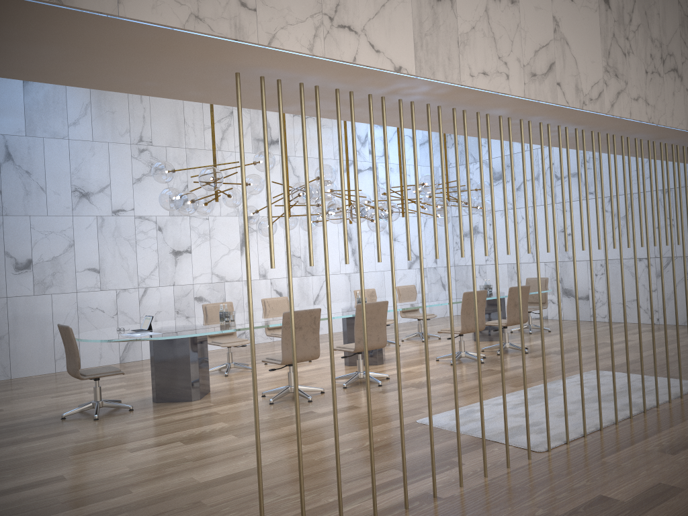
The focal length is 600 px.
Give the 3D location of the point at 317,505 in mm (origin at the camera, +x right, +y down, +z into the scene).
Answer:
(-163, 1517, 3651)

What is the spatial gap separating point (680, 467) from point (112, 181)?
29.9ft

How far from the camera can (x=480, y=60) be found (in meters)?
3.68

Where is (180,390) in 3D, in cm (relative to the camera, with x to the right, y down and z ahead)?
(-187, 151, 680)

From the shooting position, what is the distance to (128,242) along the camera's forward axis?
403 inches

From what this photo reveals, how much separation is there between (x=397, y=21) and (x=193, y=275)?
27.5 ft

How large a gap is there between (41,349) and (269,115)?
236 inches

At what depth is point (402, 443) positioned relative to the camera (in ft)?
11.6

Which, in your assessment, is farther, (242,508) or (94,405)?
(94,405)

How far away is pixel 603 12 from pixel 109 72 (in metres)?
3.69

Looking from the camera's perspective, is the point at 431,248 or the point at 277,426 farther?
the point at 431,248

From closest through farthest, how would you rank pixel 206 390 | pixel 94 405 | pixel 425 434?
pixel 425 434 → pixel 94 405 → pixel 206 390

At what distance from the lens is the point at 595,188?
493cm

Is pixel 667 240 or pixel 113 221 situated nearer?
pixel 667 240

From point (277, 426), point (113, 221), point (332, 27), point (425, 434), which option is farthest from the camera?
point (113, 221)

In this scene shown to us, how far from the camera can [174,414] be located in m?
6.23

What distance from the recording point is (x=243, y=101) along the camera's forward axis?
3.66m

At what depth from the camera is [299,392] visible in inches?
259

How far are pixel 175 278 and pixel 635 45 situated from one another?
823cm

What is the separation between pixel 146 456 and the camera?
4.83m

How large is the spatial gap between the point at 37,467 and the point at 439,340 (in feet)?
23.9

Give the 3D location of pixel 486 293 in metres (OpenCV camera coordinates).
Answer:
(1.99, 0.49, 8.34)

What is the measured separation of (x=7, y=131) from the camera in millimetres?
9188
